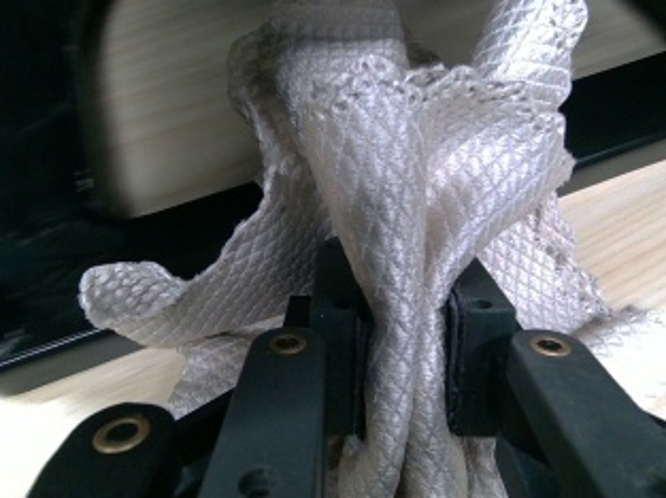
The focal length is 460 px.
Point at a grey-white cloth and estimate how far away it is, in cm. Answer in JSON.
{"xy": [418, 162], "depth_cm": 7.6}
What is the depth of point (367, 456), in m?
0.08
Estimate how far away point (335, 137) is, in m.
0.07
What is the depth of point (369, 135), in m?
0.07
